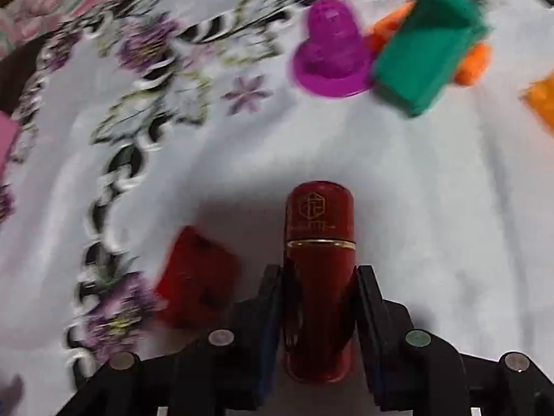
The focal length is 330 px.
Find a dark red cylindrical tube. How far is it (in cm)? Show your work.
Position in the image: (318, 243)
Opposite edges: (286, 281), (353, 282)
Apparent span = √((353 − 286)² + (282 − 281)²) = 67 px
Physical span ≈ 2.2 cm
Depth = focal length × physical span ÷ apparent span = 330 × 2.2 ÷ 67 = 10.8 cm
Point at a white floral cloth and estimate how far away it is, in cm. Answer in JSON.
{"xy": [427, 189], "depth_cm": 14.9}
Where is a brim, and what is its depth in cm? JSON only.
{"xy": [333, 86], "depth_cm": 18.1}
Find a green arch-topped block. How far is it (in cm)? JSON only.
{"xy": [427, 49], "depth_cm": 14.1}
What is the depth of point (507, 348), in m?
0.113
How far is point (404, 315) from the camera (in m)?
0.091
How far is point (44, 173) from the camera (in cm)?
19.0
